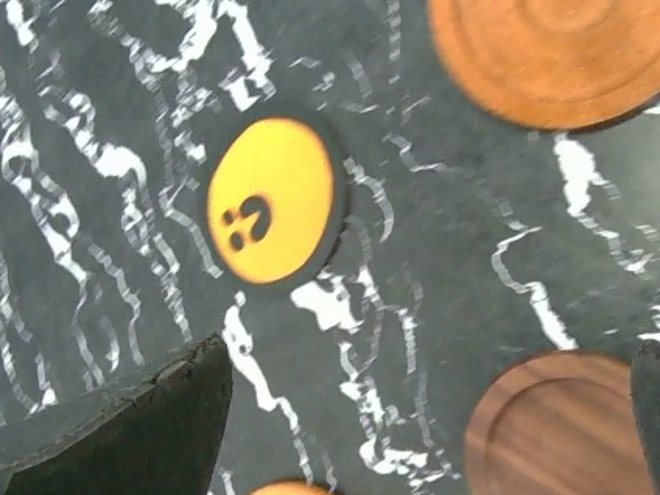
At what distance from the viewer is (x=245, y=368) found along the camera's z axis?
1.089ft

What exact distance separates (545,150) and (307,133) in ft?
0.355

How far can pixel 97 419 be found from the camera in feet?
0.327

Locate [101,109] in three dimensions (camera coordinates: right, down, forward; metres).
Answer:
(-0.117, -0.072, 0.377)

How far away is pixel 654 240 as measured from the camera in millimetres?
231

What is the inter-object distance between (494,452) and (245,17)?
22.5cm

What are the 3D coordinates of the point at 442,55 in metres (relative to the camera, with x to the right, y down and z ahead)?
(0.045, -0.075, 0.262)

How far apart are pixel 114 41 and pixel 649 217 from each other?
0.282 m

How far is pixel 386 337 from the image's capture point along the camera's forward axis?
0.955 feet

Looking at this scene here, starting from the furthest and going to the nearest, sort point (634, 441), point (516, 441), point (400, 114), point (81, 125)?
point (81, 125), point (400, 114), point (516, 441), point (634, 441)

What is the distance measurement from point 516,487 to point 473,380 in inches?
1.79

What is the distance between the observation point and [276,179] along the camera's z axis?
317 millimetres

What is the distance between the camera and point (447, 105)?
0.898ft

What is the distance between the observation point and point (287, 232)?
0.314m

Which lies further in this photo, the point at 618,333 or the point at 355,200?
the point at 355,200

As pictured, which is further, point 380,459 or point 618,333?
point 380,459

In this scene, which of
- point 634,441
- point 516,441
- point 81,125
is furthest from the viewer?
point 81,125

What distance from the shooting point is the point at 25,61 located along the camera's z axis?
16.06 inches

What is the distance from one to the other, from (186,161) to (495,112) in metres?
0.164

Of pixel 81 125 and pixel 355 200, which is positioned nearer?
pixel 355 200

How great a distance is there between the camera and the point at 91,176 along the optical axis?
38.3 centimetres

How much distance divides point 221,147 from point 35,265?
5.77 inches

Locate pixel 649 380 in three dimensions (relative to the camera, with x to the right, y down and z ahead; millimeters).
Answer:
(65, 27, 127)
